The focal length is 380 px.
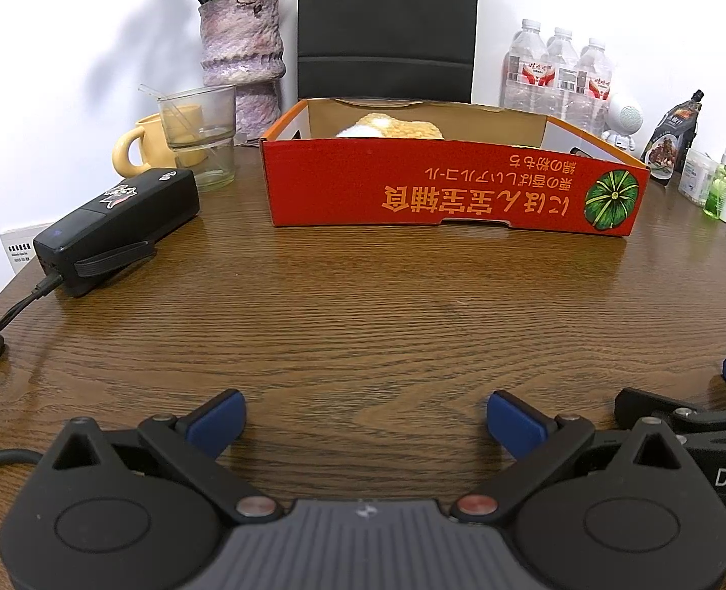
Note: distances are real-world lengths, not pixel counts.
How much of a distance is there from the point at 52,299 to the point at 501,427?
313 millimetres

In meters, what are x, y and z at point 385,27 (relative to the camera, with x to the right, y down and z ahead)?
(0.030, -0.378, 0.437)

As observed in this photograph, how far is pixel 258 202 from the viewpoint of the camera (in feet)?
1.11

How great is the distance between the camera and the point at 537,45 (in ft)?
1.62

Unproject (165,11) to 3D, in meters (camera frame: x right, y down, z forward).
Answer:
(-0.373, -0.534, 0.487)

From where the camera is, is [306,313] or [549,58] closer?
[306,313]

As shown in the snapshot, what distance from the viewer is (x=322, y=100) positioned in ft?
1.41

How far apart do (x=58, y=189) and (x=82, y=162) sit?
12.0 cm

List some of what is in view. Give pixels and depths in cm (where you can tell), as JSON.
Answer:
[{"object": "vase", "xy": [242, 53], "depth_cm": 44.9}, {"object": "round wooden table", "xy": [371, 328], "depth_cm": 20.0}, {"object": "glass", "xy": [201, 132]}, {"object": "yellow mug", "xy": [140, 146], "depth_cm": 41.7}, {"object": "red cardboard box", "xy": [452, 192], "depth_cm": 27.3}]

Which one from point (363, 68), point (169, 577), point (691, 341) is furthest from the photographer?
point (363, 68)

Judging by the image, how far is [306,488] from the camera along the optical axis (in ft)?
0.42

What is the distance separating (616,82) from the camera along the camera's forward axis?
0.53 metres

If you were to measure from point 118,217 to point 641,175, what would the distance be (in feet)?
1.41

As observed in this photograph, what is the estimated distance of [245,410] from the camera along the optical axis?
14.4cm

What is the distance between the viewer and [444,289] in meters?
0.23

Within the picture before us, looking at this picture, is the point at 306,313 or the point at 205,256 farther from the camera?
the point at 205,256

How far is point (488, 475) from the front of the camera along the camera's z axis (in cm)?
13.1

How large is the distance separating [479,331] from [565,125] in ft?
1.18
